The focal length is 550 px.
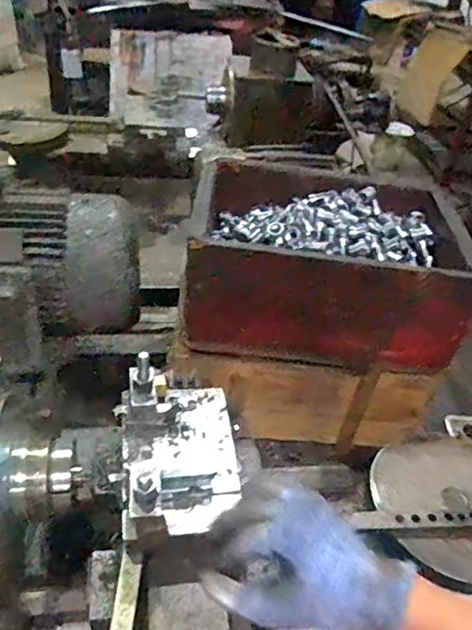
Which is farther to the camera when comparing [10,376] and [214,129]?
[214,129]

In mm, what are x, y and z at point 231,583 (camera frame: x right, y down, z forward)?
(-3, 175, 345)

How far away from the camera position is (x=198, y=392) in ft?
2.006

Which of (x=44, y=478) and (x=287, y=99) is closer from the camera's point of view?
(x=44, y=478)

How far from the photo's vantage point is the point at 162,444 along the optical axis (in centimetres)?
55.2

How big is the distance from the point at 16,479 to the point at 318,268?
39.5cm

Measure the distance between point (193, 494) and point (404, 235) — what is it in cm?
45.7

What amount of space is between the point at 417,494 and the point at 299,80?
3.310 feet

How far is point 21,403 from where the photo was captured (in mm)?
713

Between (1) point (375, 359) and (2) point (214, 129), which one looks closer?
(1) point (375, 359)

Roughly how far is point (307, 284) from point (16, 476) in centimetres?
38.9

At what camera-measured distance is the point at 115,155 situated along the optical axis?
125.6 centimetres

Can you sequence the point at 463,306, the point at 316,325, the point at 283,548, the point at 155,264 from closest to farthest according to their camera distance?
the point at 283,548 → the point at 463,306 → the point at 316,325 → the point at 155,264

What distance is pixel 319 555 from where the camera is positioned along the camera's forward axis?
34.4cm

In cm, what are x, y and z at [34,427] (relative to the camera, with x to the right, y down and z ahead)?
(-26.8, 15.0, 72.0)

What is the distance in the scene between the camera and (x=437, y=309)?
64.9 centimetres

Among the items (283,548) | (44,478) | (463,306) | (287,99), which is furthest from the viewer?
(287,99)

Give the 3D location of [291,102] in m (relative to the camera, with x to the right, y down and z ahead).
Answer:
(0.127, -0.481, 1.317)

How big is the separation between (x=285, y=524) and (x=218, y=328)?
38.3cm

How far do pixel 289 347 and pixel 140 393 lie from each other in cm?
24.5

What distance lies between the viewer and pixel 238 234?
764 millimetres

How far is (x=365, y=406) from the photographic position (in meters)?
0.779

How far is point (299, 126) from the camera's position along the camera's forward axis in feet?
4.374
